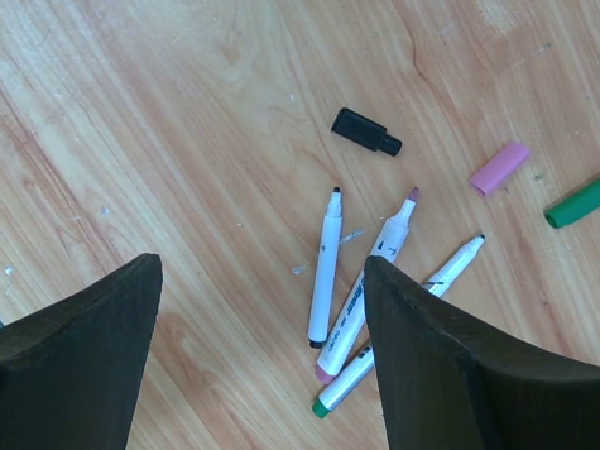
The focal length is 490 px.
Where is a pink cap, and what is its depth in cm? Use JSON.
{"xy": [499, 167], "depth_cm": 24.5}
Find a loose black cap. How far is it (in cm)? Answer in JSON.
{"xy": [368, 132], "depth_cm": 23.5}
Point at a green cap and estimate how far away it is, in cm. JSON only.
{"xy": [588, 196], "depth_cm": 25.1}
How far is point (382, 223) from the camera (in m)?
0.26
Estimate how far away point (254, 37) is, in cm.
23.4
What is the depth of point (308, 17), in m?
0.23
